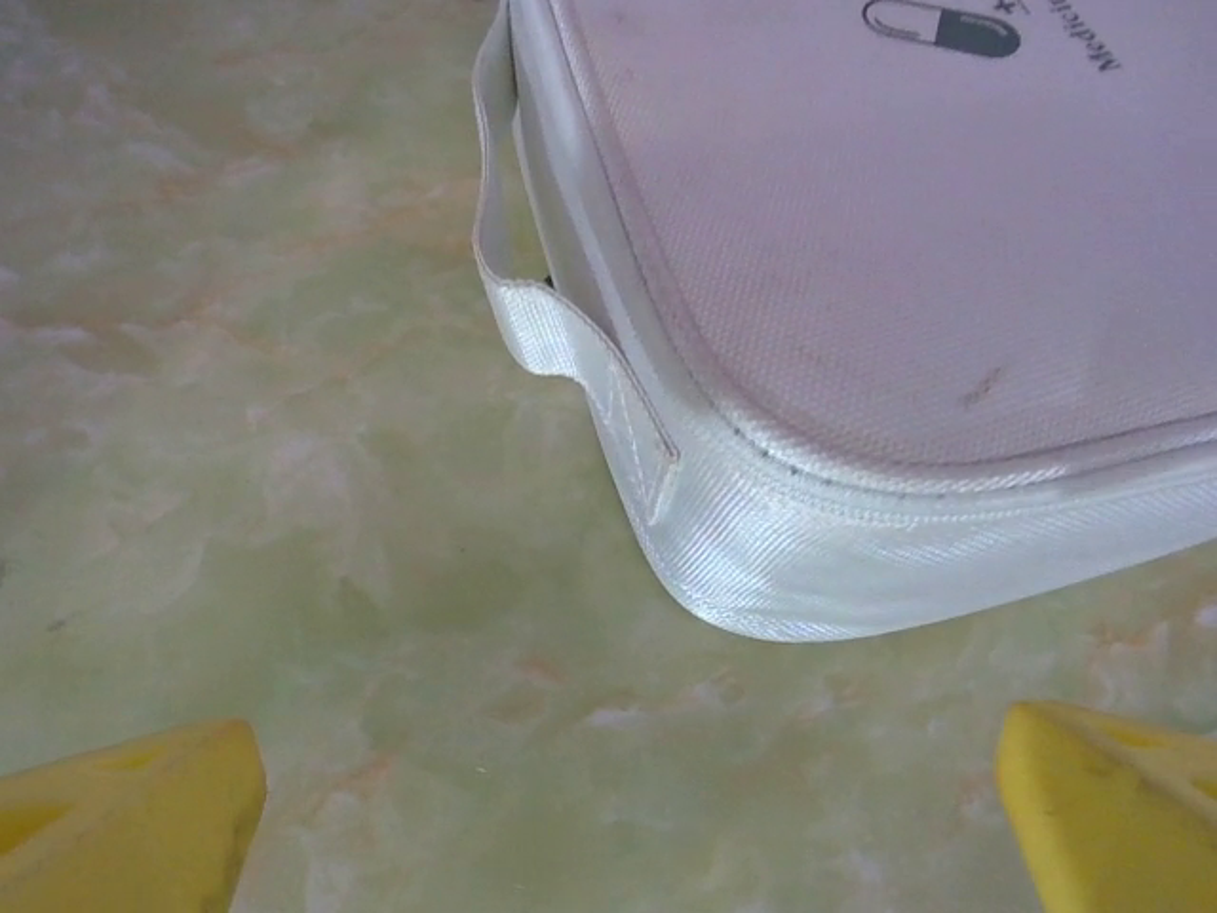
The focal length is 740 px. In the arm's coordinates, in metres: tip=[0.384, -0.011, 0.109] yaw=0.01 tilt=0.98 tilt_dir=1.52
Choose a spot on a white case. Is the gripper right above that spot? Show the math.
White case: pixel (881, 312)
Where the gripper would land: (596, 819)
Gap right in the picture ≈ 0.049 m
Gap up in the picture ≈ 0.075 m
Picture right, in the arm's axes = (cos(yaw), sin(yaw)) = (cos(0.01), sin(0.01)) = (1.000, 0.010)
Picture up, in the arm's axes = (-sin(yaw), cos(yaw)) = (-0.010, 1.000)
Move = gap right * picture right + gap up * picture up = 0.049 * (1.000, 0.010) + 0.075 * (-0.010, 1.000) = (0.048, 0.075) m
New position = tip + move = (0.384, -0.011) + (0.048, 0.075) = (0.432, 0.064) m
Distance to move = sqrt(0.048^2 + 0.075^2) = 0.089 m
Lined up (within 0.02 m)? 0.089 >= 0.02, so no
